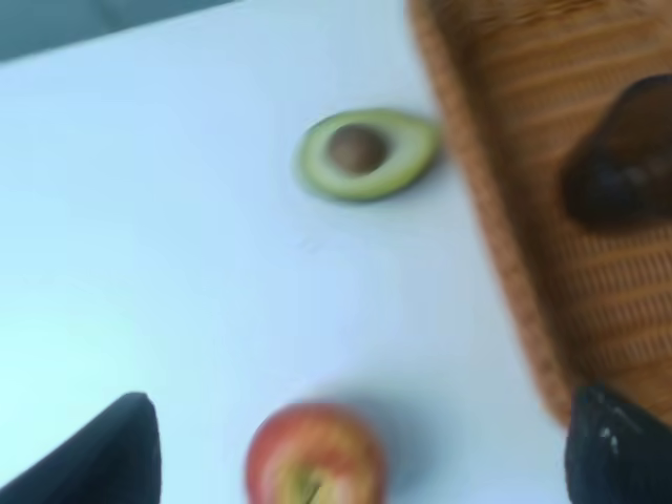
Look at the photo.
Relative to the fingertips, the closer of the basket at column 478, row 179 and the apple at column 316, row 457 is the apple.
